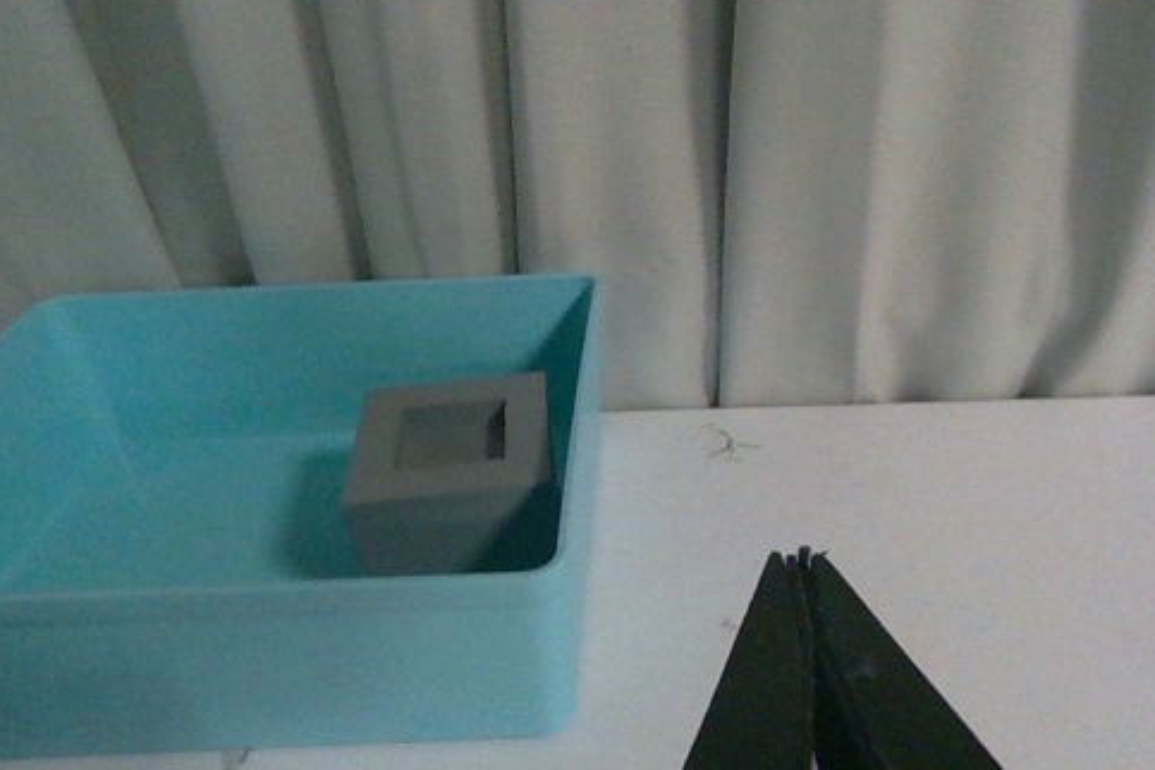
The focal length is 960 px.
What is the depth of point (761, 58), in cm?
45.9
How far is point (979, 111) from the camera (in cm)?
49.1
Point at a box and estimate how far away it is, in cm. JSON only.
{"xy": [147, 539], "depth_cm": 50.7}
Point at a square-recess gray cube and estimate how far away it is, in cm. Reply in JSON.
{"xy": [450, 457], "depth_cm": 43.7}
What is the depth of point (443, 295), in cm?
52.8
